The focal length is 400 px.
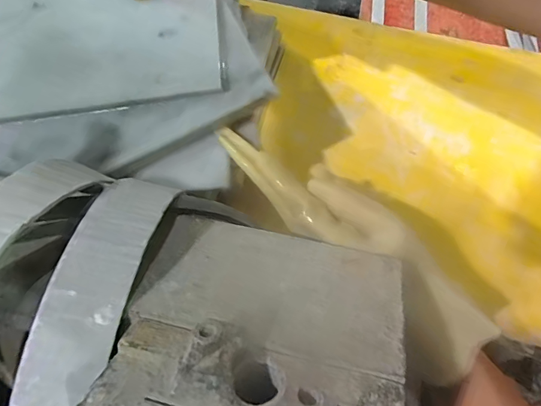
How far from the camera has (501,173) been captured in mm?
405

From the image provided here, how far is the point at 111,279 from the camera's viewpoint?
198mm

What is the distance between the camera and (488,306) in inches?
14.58

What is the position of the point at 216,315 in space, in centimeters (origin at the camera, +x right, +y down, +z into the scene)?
(-2.4, 5.2, 19.4)

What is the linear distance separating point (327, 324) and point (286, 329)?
1.9 centimetres

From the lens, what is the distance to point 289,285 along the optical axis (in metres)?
0.21

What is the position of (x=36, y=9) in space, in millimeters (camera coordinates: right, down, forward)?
(-193, -162, 340)

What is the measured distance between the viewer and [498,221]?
39.2 centimetres

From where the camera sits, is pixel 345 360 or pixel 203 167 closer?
pixel 345 360

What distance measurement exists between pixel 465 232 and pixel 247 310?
286mm

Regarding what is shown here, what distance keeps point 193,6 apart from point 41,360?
26.3 centimetres

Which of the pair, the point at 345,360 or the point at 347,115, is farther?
the point at 347,115

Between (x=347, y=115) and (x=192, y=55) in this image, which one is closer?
(x=192, y=55)

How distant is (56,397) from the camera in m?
0.18

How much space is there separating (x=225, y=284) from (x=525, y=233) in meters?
0.33

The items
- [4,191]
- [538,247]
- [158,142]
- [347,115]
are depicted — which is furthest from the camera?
[347,115]

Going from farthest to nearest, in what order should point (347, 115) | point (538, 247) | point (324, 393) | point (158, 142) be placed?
point (347, 115) → point (538, 247) → point (158, 142) → point (324, 393)

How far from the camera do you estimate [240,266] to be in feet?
0.73

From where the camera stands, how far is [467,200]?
1.318 ft

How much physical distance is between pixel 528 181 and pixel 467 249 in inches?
4.09

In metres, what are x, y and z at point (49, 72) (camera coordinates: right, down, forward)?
(-0.172, -0.103, 0.324)

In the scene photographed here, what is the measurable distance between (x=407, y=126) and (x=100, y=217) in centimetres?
34.4

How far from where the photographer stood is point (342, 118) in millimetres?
451
